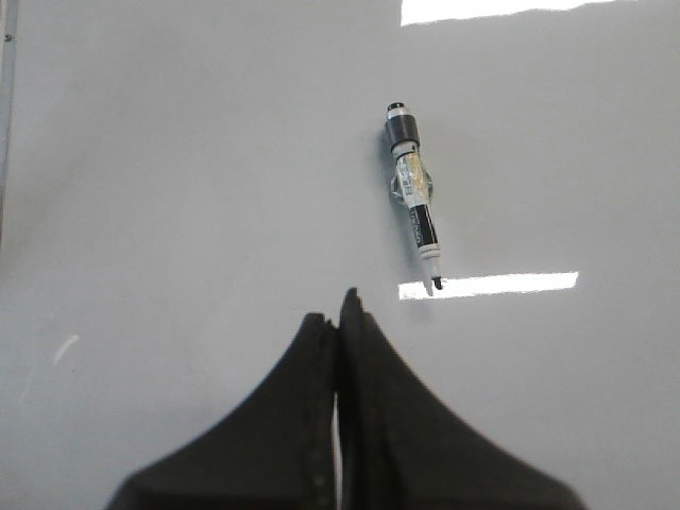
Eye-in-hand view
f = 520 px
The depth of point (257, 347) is 37.0 centimetres.
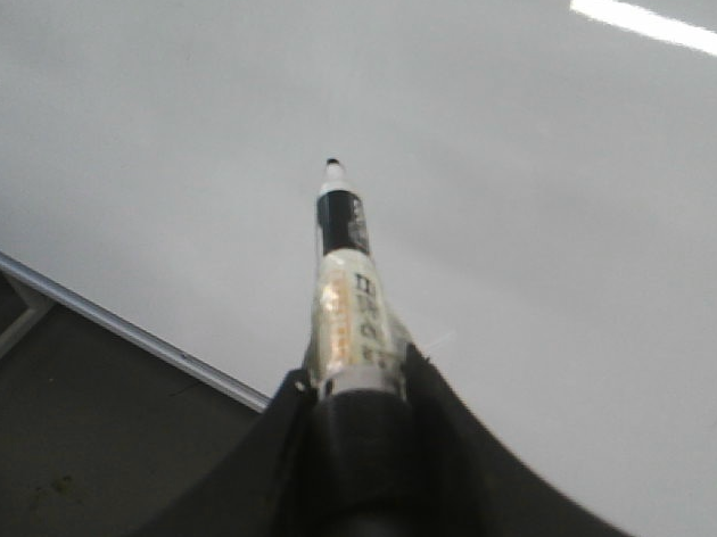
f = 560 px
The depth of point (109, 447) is 111.0 centimetres.
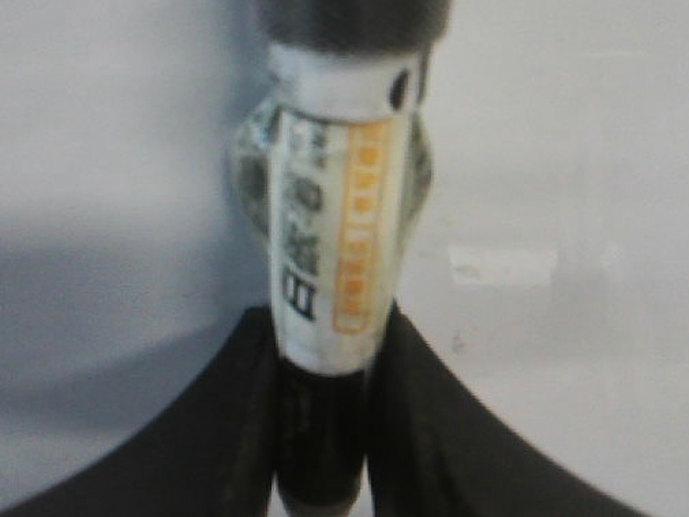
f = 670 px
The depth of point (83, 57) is 10.1 centimetres.
